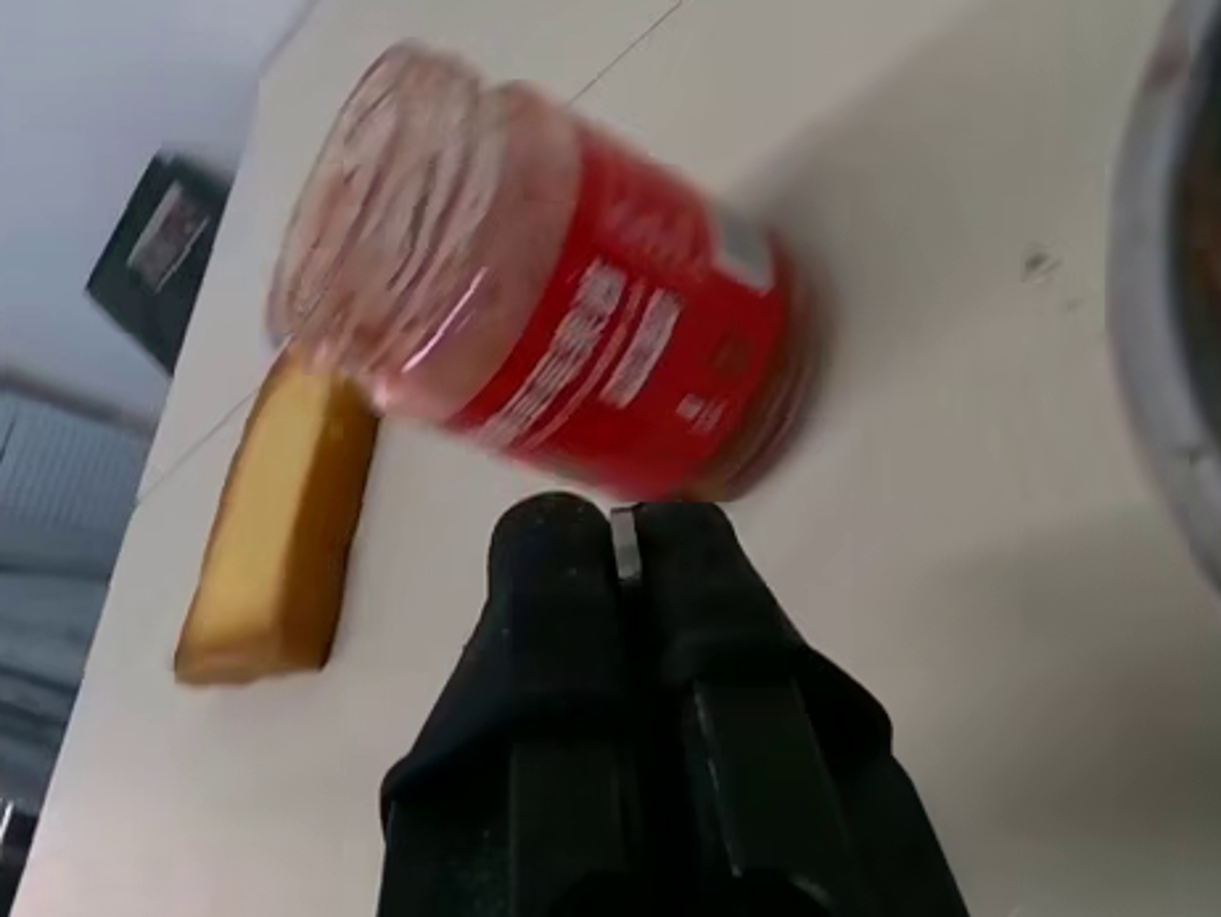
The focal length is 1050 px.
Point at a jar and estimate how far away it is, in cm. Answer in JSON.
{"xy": [521, 286], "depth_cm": 15.2}
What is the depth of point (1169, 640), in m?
0.117
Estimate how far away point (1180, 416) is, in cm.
10.4
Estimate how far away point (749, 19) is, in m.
0.239
